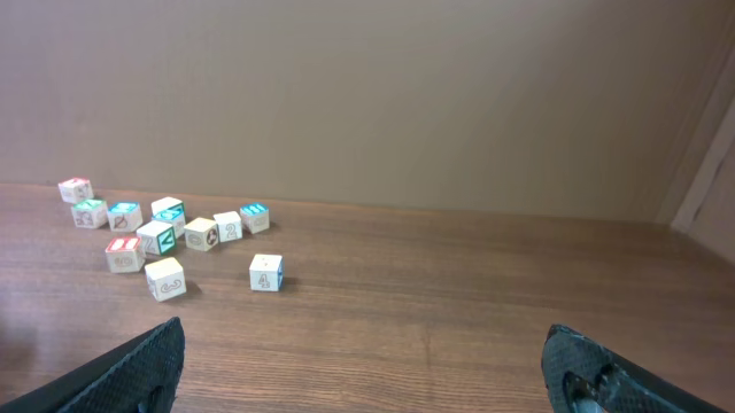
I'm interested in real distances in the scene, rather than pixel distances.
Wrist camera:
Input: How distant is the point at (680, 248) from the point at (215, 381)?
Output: Best guess: 67.4 cm.
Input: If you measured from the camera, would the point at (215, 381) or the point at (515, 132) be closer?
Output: I'd say the point at (215, 381).
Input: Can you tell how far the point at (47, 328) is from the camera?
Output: The camera is 33.9 cm from the point at (47, 328).
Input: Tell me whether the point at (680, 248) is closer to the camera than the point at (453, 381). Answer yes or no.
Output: no
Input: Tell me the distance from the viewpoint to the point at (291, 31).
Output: The depth is 53.2 cm.
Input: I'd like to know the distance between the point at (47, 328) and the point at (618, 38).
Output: roughly 77.3 cm
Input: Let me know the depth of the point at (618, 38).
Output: About 53.2 cm from the camera.
